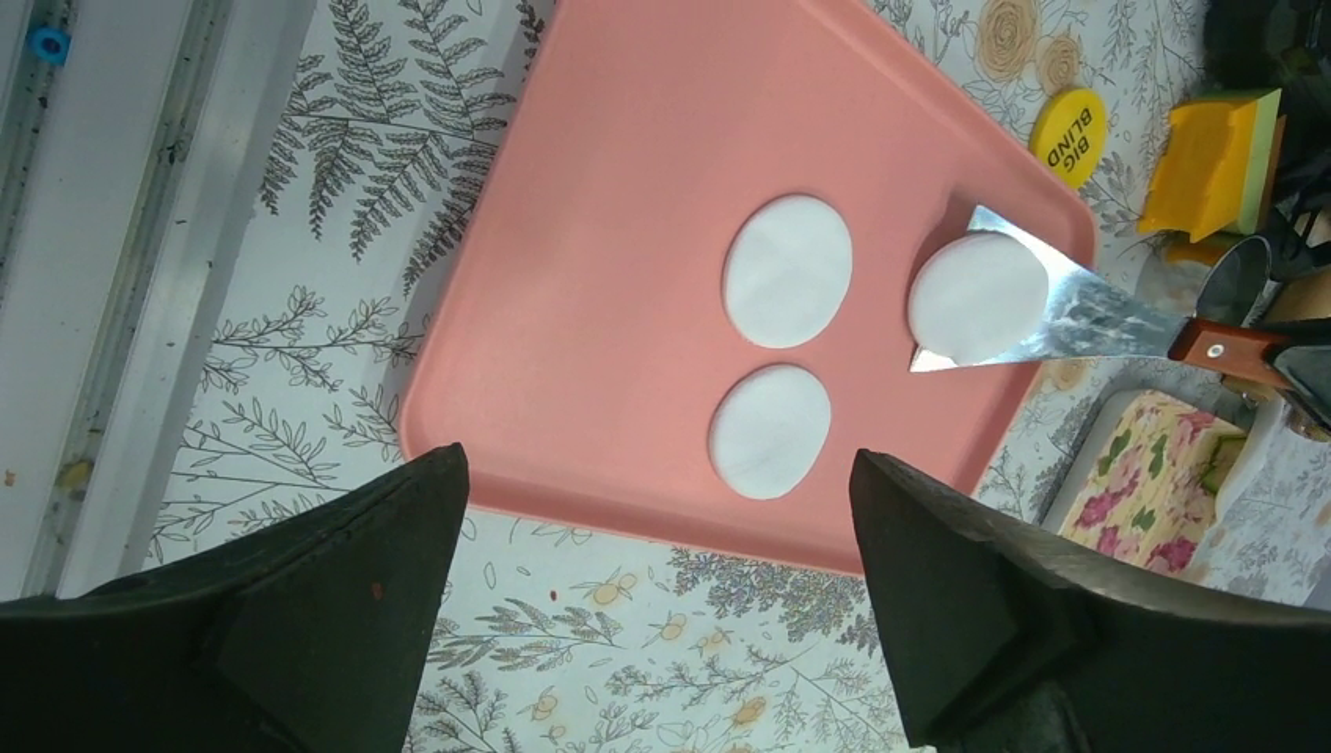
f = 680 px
Question: Could you estimate how far the spatula blade near x=1107, y=328 is from the camera?
(A) 138 mm
(B) 323 mm
(C) 91 mm
(D) 212 mm
Answer: (B)

Question: How wide is the single yellow-and-green block near x=1212, y=162 where the fingers would close on it?
(A) 105 mm
(B) 61 mm
Answer: (B)

Question: Compute the depth of the single yellow-and-green block near x=1212, y=162 in camera coordinates.
(A) 349 mm
(B) 88 mm
(C) 695 mm
(D) 176 mm
Answer: (A)

Question: Roughly how far is the spatula blade near x=1107, y=328 from the single yellow-and-green block near x=1212, y=162 in the actual scene?
(A) 118 mm
(B) 217 mm
Answer: (A)

